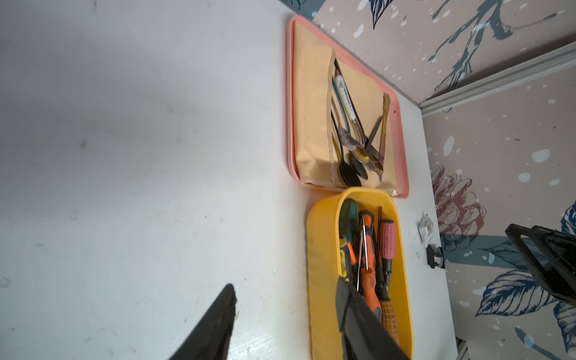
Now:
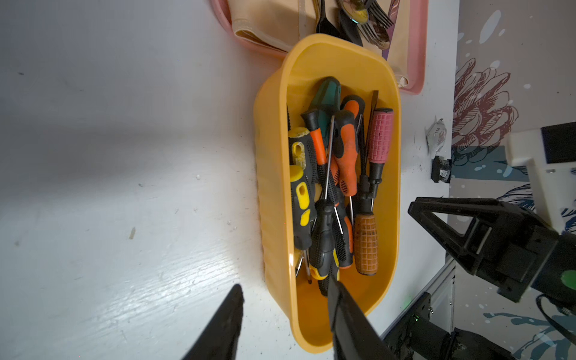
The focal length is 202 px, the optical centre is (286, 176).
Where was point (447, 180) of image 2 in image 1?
[442, 266]
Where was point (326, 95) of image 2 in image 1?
[350, 212]
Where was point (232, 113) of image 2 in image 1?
[294, 226]
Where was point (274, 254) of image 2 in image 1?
[326, 333]
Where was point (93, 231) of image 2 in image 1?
hidden
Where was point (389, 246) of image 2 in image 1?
[405, 329]
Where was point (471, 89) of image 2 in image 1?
[445, 188]
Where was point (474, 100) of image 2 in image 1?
[450, 197]
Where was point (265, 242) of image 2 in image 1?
[313, 324]
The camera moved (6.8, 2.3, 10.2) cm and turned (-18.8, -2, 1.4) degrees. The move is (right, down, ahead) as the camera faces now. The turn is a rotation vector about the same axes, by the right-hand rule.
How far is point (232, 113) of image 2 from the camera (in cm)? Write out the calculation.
In image 1: (294, 226)
Lens distortion: small
With the camera's turn undone = (294, 226) rotated by (18.8, 2, -1.4) degrees = (301, 158)
Disparity in x = 301 - 232 = 69 px
Pixels from centre = 301 - 286 = 15 px
Depth = (focal length * move right - pixels from centre * move ahead) / disparity = (202 * 6.8 - 15 * 10.2) / 69 = (1373.6 - 153) / 69 = 1220.6 / 69 = 17.7 cm
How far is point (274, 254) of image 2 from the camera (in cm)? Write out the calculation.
In image 1: (326, 333)
Lens distortion: small, but non-square pixels can throw off triangulation
Depth by eye ~ 16.7 cm
